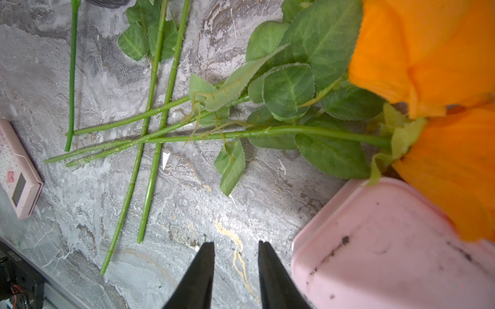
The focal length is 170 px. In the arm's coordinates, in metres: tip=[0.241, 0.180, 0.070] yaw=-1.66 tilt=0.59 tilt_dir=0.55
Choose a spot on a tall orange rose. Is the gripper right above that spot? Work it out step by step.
Tall orange rose: pixel (423, 60)
Going straight down, the gripper lands at: (265, 213)
Gap right in the image: about 0.076 m
Gap up in the image: about 0.084 m
Image right, in the arm's axes = (cos(yaw), sin(yaw)) = (cos(-1.66), sin(-1.66)) = (-0.089, -0.996)
Image up, in the arm's axes = (-sin(yaw), cos(yaw)) = (0.996, -0.089)
Move = gap right * image right + gap up * image up = 0.076 * (-0.089, -0.996) + 0.084 * (0.996, -0.089) = (0.077, -0.083) m
New position = tip + move = (0.241, 0.180) + (0.077, -0.083) = (0.318, 0.097) m
Length of the move = sqrt(0.077^2 + (-0.083)^2) = 0.113 m
Lined up (within 0.02 m)? 0.113 >= 0.02, so no
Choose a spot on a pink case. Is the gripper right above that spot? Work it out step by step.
Pink case: pixel (380, 252)
Going straight down, the gripper lands at: (265, 213)
Gap right in the image: about 0.073 m
Gap up in the image: about -0.001 m
Image right, in the arm's axes = (cos(yaw), sin(yaw)) = (cos(-1.66), sin(-1.66)) = (-0.089, -0.996)
Image up, in the arm's axes = (-sin(yaw), cos(yaw)) = (0.996, -0.089)
Move = gap right * image right + gap up * image up = 0.073 * (-0.089, -0.996) + (-0.001) * (0.996, -0.089) = (-0.007, -0.073) m
New position = tip + move = (0.241, 0.180) + (-0.007, -0.073) = (0.234, 0.107) m
Length of the move = sqrt((-0.007)^2 + (-0.073)^2) = 0.073 m
Lined up (within 0.02 m)? 0.073 >= 0.02, so no
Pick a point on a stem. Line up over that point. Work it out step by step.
Stem: pixel (178, 47)
Going straight down, the gripper lands at: (265, 213)
Gap right in the image: about -0.090 m
Gap up in the image: about 0.152 m
Image right, in the arm's axes = (cos(yaw), sin(yaw)) = (cos(-1.66), sin(-1.66)) = (-0.089, -0.996)
Image up, in the arm's axes = (-sin(yaw), cos(yaw)) = (0.996, -0.089)
Move = gap right * image right + gap up * image up = -0.090 * (-0.089, -0.996) + 0.152 * (0.996, -0.089) = (0.159, 0.076) m
New position = tip + move = (0.241, 0.180) + (0.159, 0.076) = (0.400, 0.256) m
Length of the move = sqrt(0.159^2 + 0.076^2) = 0.176 m
Lined up to begin with (within 0.02 m)? 0.176 >= 0.02, so no
